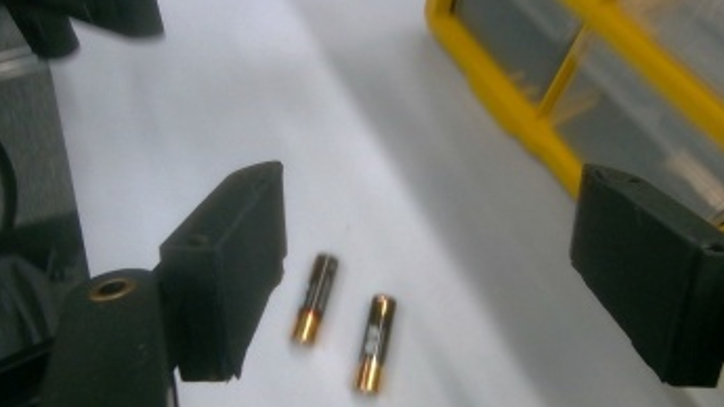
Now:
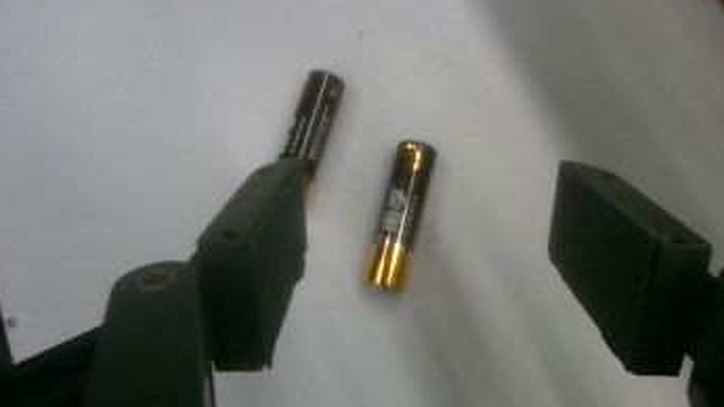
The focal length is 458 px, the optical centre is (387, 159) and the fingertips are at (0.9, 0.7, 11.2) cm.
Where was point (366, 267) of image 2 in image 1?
[354, 378]
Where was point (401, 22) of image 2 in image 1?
[373, 218]
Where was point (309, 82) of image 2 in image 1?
[317, 261]
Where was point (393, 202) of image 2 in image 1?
[370, 335]
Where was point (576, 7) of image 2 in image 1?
[481, 204]
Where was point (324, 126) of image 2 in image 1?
[326, 289]
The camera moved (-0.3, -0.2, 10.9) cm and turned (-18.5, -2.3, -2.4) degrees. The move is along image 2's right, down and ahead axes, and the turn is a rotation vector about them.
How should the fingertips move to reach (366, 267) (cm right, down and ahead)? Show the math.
In image 1: (354, 378)
Lens distortion: too large to triangulate
Depth by eye ≈ 14.8 cm
Right of the camera = (x − centre x) × depth / focal length = (366 − 387) × 14.8 / 458 = -0.7 cm
Down from the camera = (y − centre y) × depth / focal length = (267 − 159) × 14.8 / 458 = 3.5 cm
Offset = (right, down, depth) − fingertips = (-0.7, 3.5, 14.8) − (0.9, 0.7, 11.2) = (-1.6, 2.8, 3.6) cm
Between the fingers? no
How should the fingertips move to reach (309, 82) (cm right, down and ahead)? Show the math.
In image 1: (317, 261)
Lens distortion: small
Corrected for the turn = (317, 261) rotated by (18.5, 2.3, 2.4) degrees = (336, 109)
Parallax in x = 336 − 309 = 27 px
Pixels from centre = 336 − 387 = -51 px
Depth = (focal length × move right − pixels from centre × move ahead) / parallax = (458 × (-0.3) − (-51) × 10.9) / 27 = (-137.4 − (-555.9)) / 27 = 418.5 / 27 = 15.5 cm
Right of the camera = (x − centre x) × depth / focal length = (309 − 387) × 15.5 / 458 = -2.6 cm
Down from the camera = (y − centre y) × depth / focal length = (82 − 159) × 15.5 / 458 = -2.6 cm
Offset = (right, down, depth) − fingertips = (-2.6, -2.6, 15.5) − (0.9, 0.7, 11.2) = (-3.5, -3.3, 4.3) cm
Between the fingers? no
